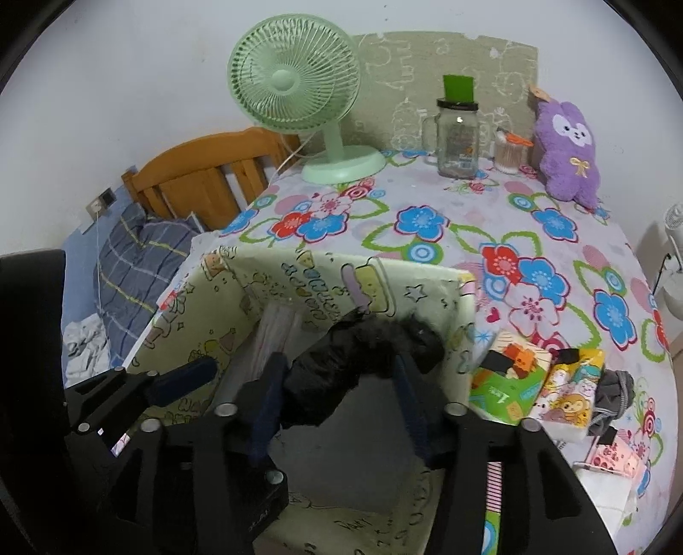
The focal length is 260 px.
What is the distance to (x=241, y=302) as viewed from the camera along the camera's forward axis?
22.2cm

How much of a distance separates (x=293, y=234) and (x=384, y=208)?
136 mm

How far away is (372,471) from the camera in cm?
15.0

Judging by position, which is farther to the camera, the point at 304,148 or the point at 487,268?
the point at 304,148

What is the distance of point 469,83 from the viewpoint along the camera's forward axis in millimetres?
275

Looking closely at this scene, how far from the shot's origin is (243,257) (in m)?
0.19

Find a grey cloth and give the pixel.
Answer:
[615,389]

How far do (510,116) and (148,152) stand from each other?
3.892 feet

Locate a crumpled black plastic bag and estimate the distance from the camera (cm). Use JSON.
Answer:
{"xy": [359, 363], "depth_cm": 12.6}

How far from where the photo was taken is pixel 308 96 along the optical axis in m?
0.30

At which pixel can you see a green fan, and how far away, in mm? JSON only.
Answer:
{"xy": [299, 93], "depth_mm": 294}

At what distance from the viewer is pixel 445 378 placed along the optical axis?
0.369 feet

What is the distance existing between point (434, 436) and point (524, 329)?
0.642 ft

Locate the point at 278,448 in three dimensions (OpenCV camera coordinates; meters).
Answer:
(-0.047, 0.119, 0.172)

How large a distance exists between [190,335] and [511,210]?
1.395 feet

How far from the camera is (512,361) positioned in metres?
0.16

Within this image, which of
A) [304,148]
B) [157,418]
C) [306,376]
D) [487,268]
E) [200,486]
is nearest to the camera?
[200,486]

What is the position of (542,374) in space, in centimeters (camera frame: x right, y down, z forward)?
(15.1, 6.1, 14.5)

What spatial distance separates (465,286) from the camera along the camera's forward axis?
0.13 metres
